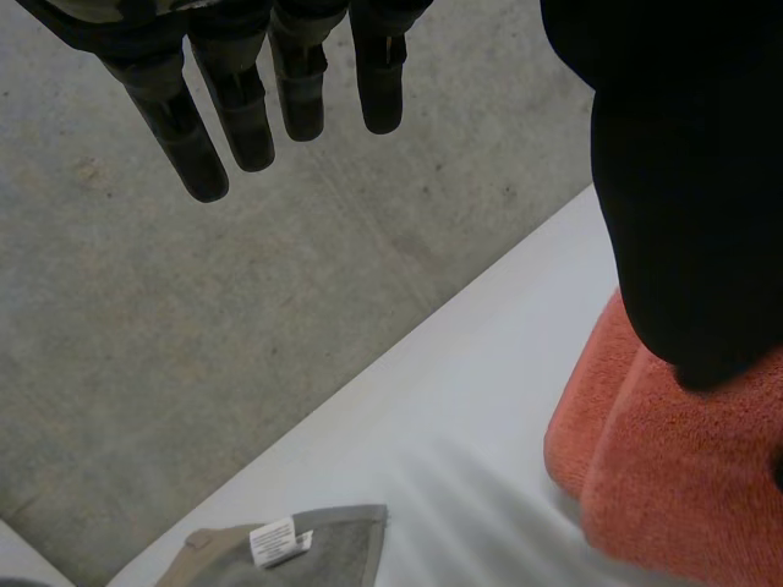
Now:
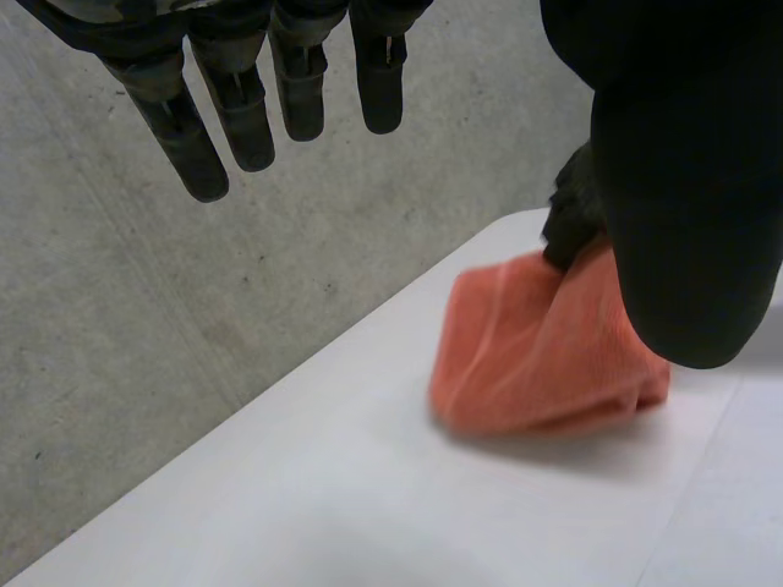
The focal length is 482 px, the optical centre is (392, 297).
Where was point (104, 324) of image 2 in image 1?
[310, 239]
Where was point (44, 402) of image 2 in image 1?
[273, 307]
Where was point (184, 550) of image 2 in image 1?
[399, 416]
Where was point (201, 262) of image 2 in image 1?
[383, 176]
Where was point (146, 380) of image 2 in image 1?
[348, 288]
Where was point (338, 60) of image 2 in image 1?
out of view
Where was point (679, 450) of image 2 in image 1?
out of view
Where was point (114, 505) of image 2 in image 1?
[335, 395]
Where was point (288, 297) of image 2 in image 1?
[467, 204]
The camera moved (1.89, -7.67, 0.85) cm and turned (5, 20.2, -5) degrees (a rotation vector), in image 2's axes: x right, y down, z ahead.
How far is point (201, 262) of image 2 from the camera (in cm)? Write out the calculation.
Same point in image 1: (383, 176)
Lens distortion: small
Corrected for the turn = (383, 176) rotated by (-5, -20.2, 5) degrees = (216, 206)
Shift in y = 206 − 262 = -56 px
Pixels from centre = 206 − 297 = -91 px
Depth = (focal length × move down − pixels from centre × move ahead) / shift = (482 × (-7.67) − (-91) × 0.85) / (-56) = (-3696.94 − (-77.35)) / (-56) = -3619.59 / (-56) = 64.6 cm
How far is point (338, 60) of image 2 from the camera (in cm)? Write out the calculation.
Same point in image 1: out of view, so can't triangulate
Depth by eye ≈ 76.2 cm
